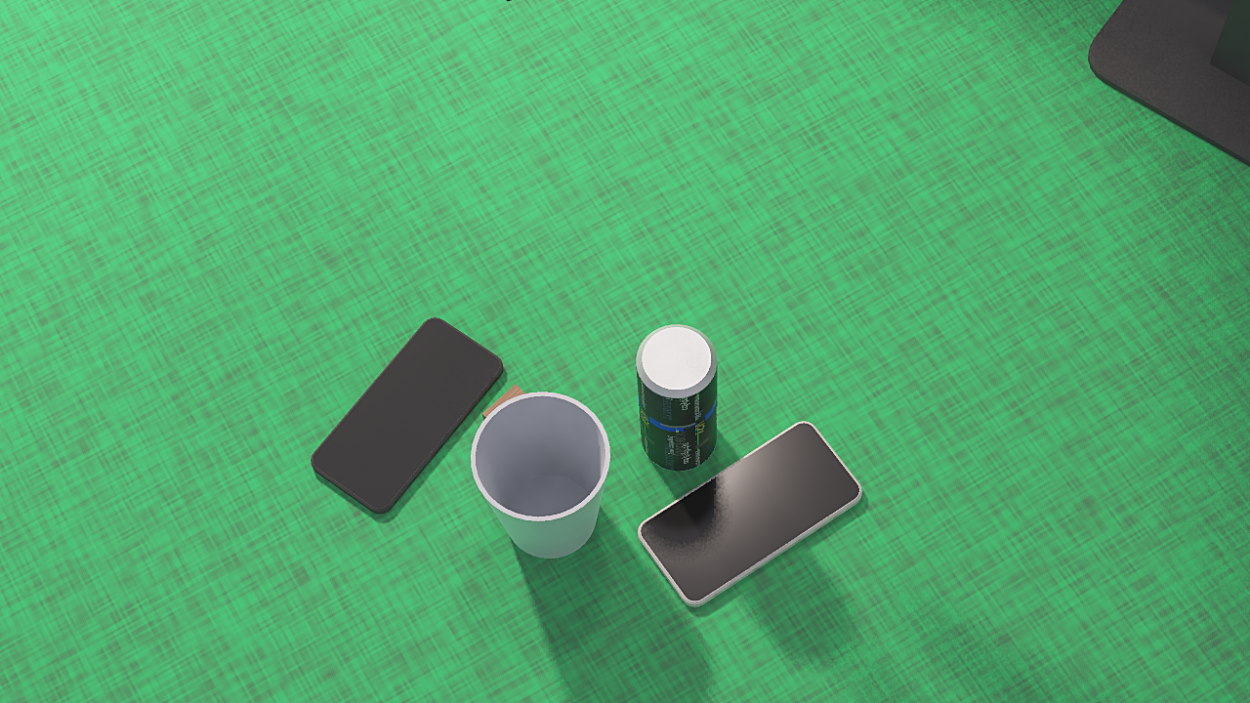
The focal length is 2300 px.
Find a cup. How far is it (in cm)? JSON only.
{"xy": [543, 471], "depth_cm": 159.7}
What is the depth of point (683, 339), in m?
1.499
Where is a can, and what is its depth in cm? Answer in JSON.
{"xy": [677, 396], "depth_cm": 148.6}
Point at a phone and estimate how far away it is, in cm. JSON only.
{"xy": [406, 415], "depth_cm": 162.0}
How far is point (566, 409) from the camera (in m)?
1.522
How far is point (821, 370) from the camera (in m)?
1.634
